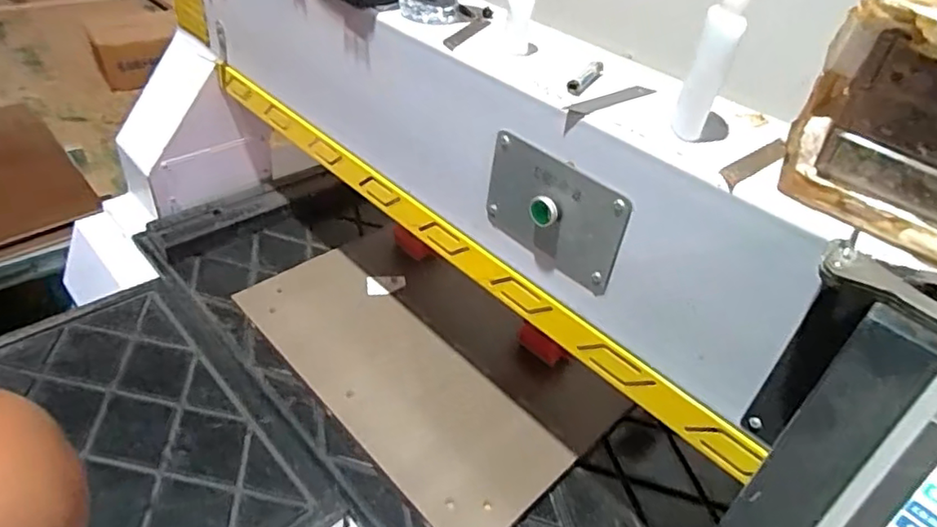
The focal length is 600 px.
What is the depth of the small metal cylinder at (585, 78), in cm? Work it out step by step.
Opposite edges: (568, 93), (602, 62)
Real span ≈ 4.2 cm
Apparent span = √((602 − 568)² + (93 − 62)²) = 46 px
Depth = focal length × real span ÷ apparent span = 600 × 4.2 ÷ 46 = 54.8 cm
